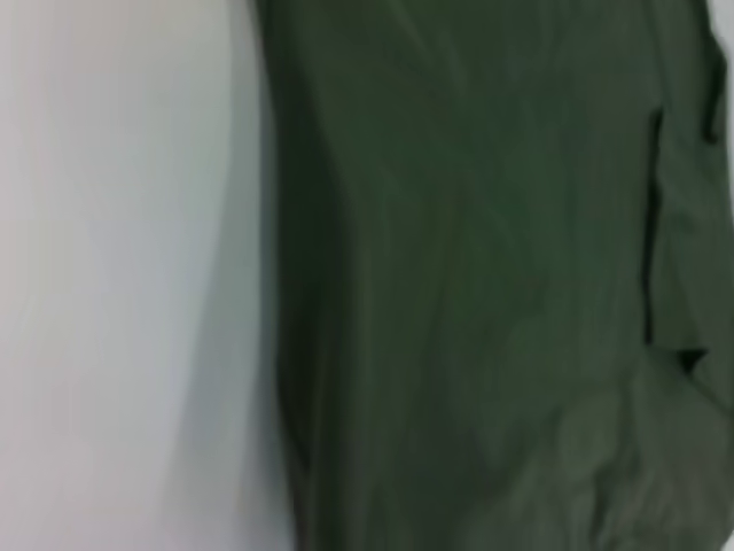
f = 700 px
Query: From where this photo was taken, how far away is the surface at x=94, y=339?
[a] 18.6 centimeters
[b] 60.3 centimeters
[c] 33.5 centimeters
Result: a
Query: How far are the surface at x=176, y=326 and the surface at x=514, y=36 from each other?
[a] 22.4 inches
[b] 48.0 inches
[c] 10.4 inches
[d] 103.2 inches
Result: c
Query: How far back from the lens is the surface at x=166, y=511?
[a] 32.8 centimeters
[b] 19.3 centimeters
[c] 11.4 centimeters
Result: b
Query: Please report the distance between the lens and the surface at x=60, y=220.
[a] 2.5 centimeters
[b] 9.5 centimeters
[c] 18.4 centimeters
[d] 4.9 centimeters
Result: c
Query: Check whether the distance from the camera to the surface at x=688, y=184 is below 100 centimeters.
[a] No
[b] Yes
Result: b
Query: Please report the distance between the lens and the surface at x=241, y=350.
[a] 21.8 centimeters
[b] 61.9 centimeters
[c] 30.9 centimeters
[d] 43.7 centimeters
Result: a
